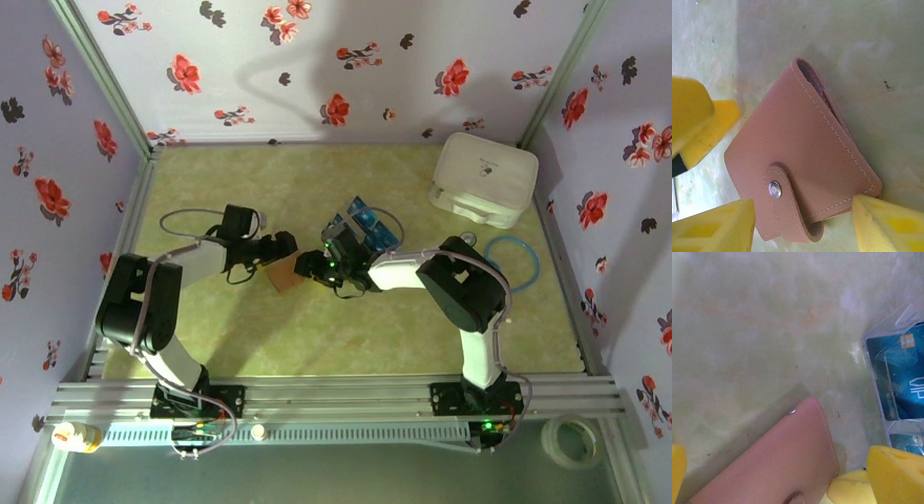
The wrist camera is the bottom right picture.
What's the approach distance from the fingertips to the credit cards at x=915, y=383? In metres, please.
0.080m ahead.
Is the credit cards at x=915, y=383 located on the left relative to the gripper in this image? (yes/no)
No
